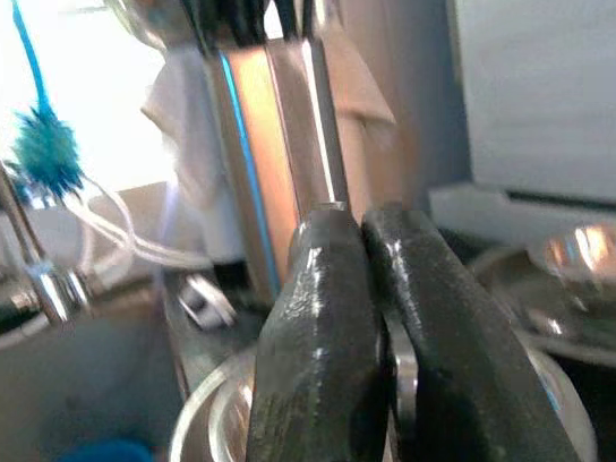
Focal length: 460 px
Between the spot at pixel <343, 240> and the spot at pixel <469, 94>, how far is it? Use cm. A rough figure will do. 50 cm
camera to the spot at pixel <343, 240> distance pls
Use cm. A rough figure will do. About 7 cm.
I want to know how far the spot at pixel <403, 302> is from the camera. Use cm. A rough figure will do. Close to 6 cm.
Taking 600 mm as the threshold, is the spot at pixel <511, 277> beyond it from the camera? no
